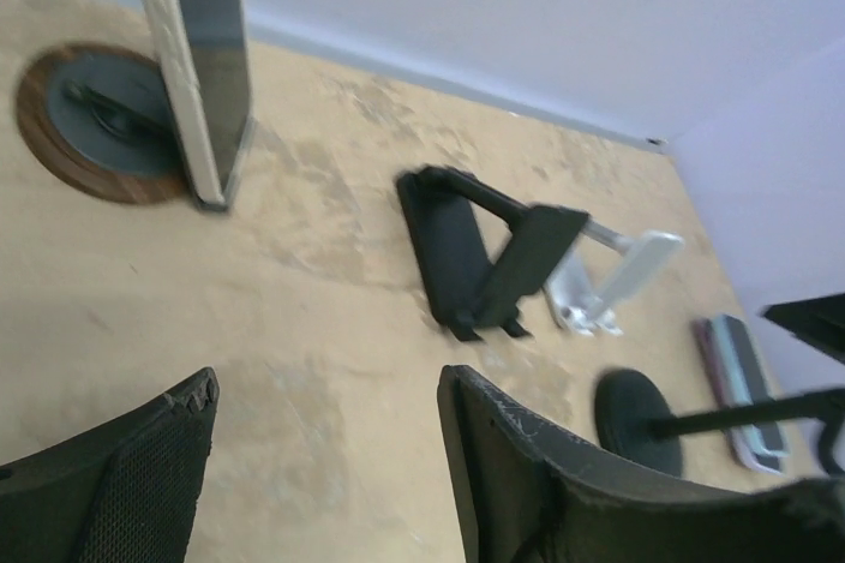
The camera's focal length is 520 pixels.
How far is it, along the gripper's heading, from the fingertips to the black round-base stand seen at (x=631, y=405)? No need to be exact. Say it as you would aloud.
Fourteen centimetres
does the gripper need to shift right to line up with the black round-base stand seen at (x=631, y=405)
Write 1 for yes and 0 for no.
1
